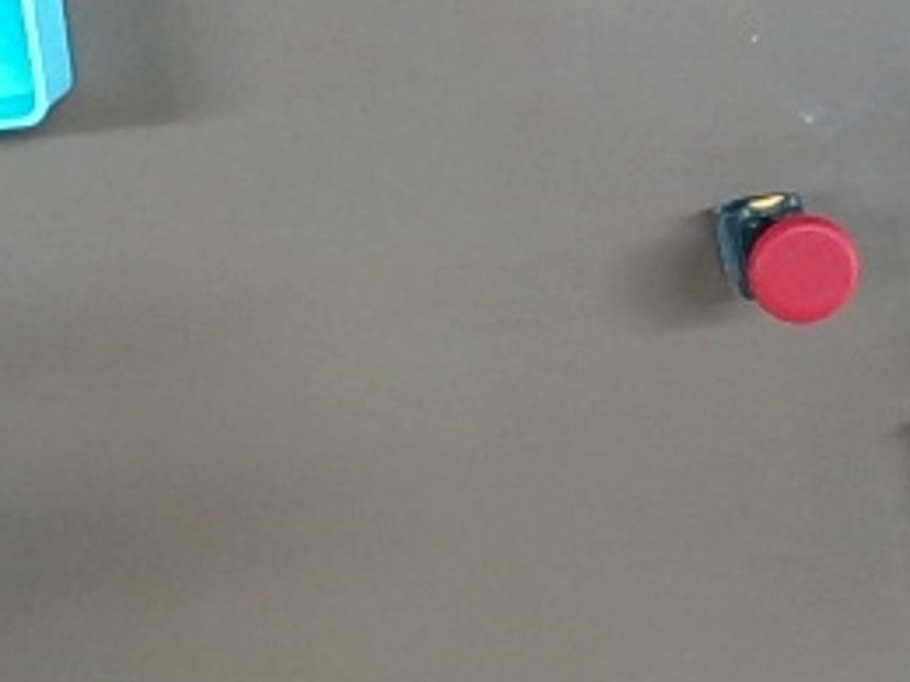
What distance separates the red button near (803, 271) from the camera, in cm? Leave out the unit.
48
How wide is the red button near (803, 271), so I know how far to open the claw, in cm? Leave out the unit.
4
